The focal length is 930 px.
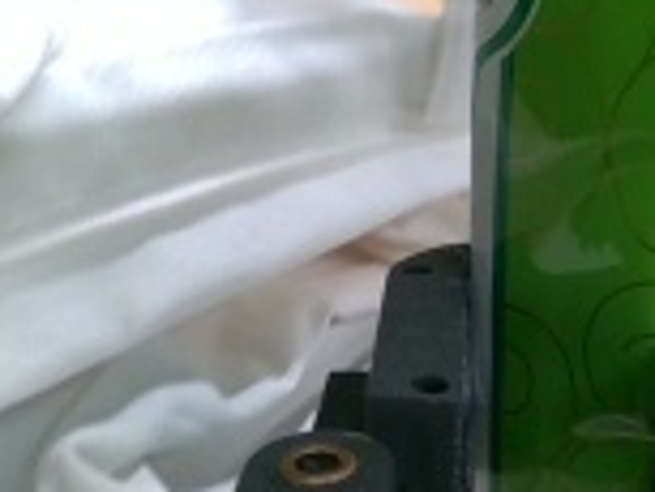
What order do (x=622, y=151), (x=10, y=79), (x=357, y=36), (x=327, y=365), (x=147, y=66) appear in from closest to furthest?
(x=622, y=151) → (x=10, y=79) → (x=147, y=66) → (x=357, y=36) → (x=327, y=365)

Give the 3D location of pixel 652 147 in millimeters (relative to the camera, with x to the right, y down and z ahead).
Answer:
(29, -9, 81)

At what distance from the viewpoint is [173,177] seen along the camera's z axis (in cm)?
19.9

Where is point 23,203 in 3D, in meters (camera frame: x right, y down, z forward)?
(-0.053, -0.007, 0.178)

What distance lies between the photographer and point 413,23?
0.22 metres

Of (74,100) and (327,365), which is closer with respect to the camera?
(74,100)

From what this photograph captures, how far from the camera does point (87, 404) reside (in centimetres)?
20.3

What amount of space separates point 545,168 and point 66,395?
142 millimetres

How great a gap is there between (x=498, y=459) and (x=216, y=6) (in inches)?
5.66

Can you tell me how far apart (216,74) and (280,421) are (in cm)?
8.4

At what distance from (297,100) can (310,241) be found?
0.106 ft

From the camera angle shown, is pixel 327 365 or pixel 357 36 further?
pixel 327 365

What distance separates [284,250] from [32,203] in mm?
57

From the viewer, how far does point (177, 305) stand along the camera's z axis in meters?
0.20

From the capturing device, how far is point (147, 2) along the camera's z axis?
0.680 feet

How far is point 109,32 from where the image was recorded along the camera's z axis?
0.639 feet

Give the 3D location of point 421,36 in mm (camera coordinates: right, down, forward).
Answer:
(22, -48, 217)

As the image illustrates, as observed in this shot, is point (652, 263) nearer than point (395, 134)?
Yes

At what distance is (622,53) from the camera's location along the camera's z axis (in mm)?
79

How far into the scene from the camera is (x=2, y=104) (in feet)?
0.51

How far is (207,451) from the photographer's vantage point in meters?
0.21

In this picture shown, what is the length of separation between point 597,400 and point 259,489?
0.115 feet

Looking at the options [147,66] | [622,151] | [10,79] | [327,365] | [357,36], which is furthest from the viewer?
[327,365]
